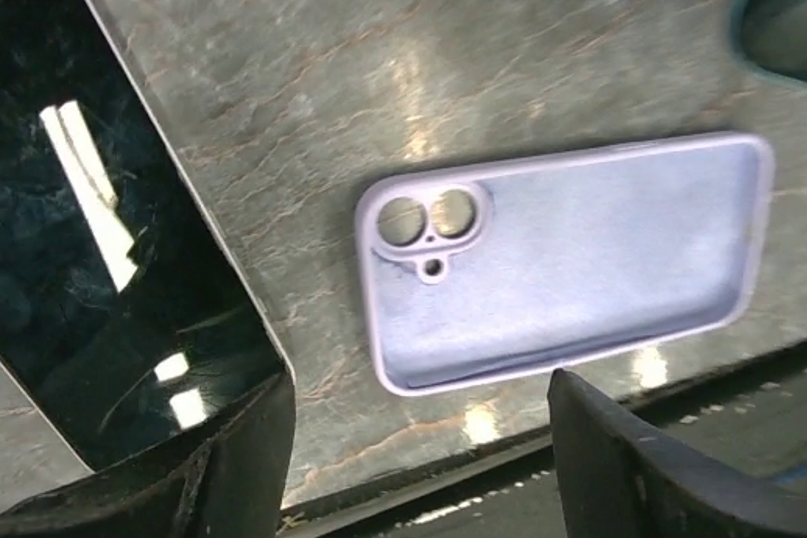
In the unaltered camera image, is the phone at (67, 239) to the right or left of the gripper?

Left.

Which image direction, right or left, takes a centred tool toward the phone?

Left.

